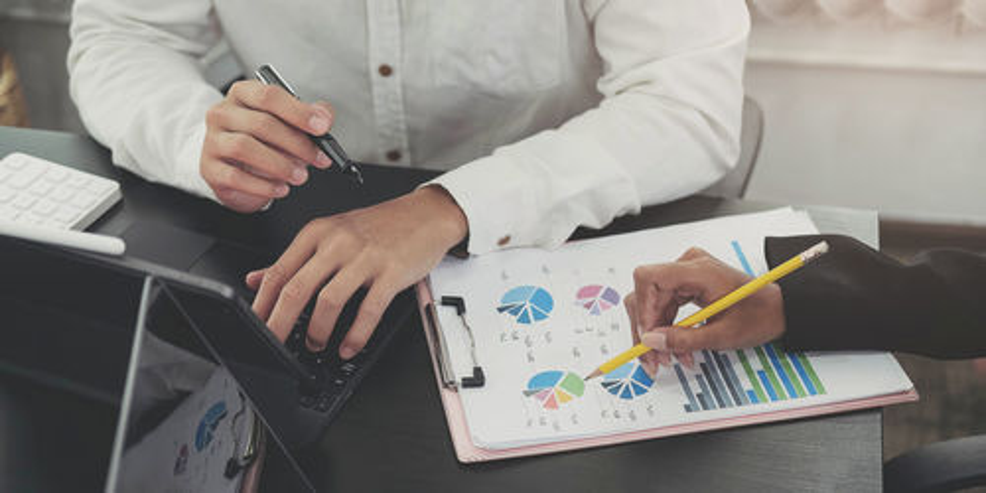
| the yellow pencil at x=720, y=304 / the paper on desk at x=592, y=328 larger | The paper on desk. |
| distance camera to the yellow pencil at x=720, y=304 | 85 centimetres. |
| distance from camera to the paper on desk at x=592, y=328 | 89 centimetres. |
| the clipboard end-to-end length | 29 centimetres. |
